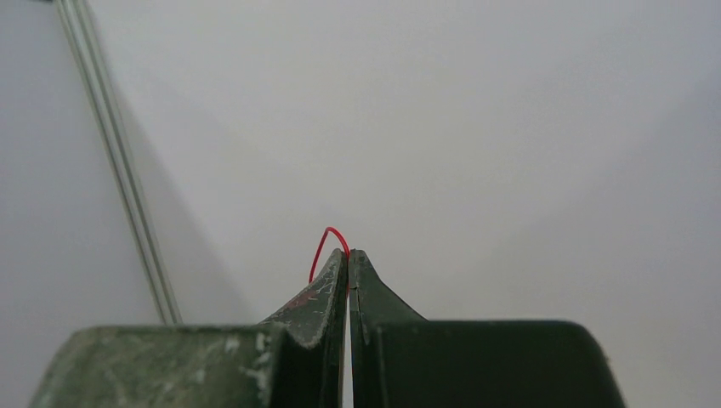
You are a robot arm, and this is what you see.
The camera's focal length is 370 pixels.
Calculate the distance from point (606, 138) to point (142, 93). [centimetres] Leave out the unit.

76.5

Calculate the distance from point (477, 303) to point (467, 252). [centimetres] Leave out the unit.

8.2

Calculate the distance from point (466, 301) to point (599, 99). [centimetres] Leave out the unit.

32.3

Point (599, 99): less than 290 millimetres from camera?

no

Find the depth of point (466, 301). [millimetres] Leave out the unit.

558

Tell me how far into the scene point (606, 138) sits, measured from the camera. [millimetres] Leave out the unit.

431

